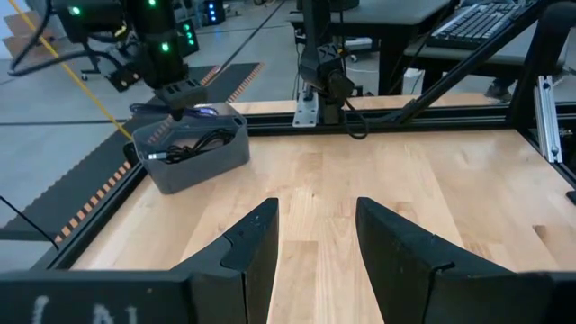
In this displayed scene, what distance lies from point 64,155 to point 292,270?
2.766m

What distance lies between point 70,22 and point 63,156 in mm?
2631

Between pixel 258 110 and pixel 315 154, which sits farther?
pixel 258 110

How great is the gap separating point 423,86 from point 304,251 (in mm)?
717

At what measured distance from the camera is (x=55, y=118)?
3.057 metres

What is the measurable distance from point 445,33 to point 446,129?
36.6 cm

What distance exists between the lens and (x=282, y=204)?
46.8cm

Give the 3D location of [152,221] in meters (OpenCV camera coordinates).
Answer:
(-0.223, 0.093, 0.469)

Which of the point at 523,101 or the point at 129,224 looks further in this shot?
the point at 523,101

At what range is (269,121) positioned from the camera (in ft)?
2.197

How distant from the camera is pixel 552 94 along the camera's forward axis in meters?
0.496

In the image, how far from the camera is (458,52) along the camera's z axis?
73.6cm

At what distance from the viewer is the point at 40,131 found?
111.16 inches

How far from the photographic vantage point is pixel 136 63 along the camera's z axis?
0.392 metres

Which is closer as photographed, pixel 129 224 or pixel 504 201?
pixel 504 201

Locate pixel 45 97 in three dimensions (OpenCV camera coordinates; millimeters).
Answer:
(-3080, -841, 3621)

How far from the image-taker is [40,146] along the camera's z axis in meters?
2.575
